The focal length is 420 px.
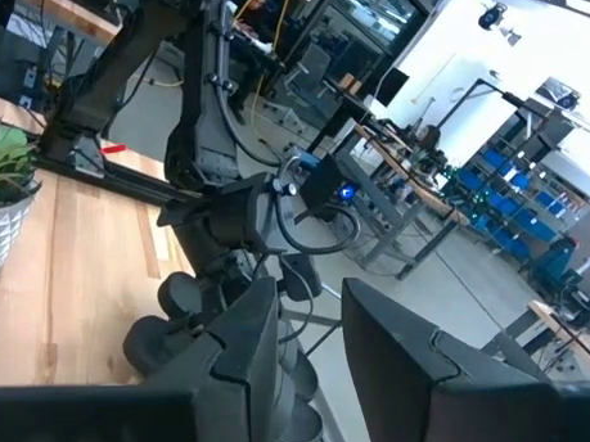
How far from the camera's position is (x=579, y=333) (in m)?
2.844

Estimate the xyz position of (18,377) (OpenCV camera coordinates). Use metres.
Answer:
(-0.286, 0.162, 0.418)

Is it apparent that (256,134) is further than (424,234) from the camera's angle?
Yes

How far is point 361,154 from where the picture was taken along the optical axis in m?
4.545

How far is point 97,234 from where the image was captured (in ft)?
2.162

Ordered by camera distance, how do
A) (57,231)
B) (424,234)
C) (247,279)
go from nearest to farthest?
(247,279)
(57,231)
(424,234)

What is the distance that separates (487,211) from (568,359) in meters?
2.794

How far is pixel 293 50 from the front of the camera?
5407 mm

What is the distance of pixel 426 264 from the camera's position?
4852 mm

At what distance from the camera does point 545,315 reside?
9.190 feet

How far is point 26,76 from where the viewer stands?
2150 mm

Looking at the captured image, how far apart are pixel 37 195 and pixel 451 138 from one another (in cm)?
500.6

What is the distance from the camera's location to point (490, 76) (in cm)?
513.6

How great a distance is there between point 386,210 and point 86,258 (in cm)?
336.2

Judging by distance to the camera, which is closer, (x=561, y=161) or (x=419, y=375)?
(x=419, y=375)

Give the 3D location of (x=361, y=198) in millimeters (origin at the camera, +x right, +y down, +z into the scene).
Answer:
(655, -222, 4188)

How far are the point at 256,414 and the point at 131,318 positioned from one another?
0.565 metres

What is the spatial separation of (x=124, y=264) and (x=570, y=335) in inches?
116.15

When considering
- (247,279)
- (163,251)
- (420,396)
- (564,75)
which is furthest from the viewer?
(564,75)

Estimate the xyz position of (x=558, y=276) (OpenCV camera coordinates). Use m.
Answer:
(3.156, 0.672, 5.123)

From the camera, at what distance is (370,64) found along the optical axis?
527.9 centimetres

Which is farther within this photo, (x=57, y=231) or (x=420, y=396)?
(x=57, y=231)

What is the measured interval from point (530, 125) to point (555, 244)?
1504 mm
